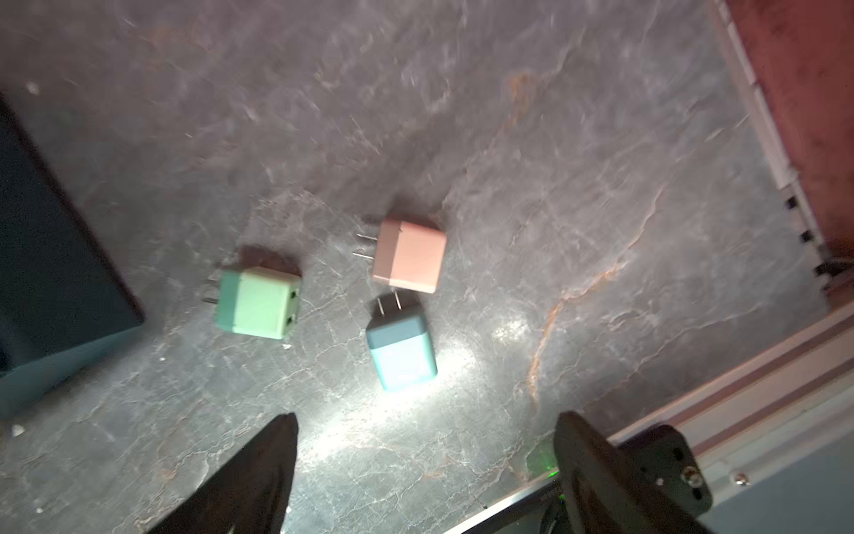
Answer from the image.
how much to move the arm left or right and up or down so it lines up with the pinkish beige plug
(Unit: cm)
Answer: 0.9 cm to the left and 0.8 cm up
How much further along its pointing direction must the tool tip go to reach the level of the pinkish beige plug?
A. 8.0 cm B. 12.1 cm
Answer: B. 12.1 cm
